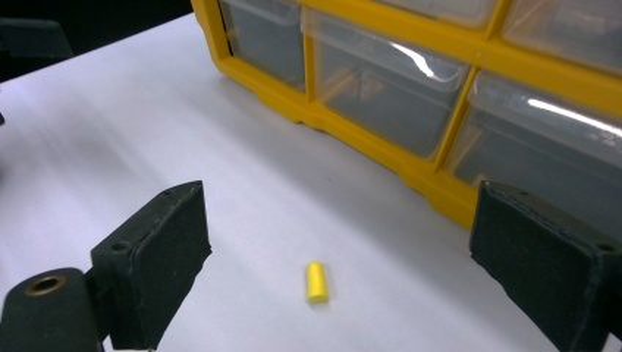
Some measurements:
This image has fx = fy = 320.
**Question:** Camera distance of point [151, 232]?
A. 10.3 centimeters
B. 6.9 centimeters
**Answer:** B

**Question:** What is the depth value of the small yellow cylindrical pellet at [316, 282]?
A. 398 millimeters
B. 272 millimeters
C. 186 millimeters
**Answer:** C

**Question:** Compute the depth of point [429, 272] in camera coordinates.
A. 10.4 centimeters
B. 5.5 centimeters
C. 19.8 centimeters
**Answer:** C

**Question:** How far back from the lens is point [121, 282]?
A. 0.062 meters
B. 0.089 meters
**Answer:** A

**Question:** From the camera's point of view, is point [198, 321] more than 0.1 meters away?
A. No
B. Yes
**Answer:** B

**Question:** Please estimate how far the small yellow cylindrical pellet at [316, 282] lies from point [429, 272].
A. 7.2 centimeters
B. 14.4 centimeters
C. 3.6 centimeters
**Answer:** A

